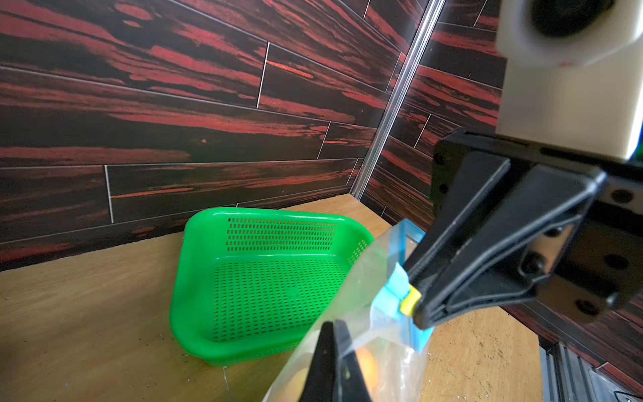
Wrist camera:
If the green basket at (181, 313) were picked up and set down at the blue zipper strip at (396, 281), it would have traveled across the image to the right.
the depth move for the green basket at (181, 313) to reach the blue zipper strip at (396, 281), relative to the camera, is closer
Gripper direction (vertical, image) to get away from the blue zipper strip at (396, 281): down.
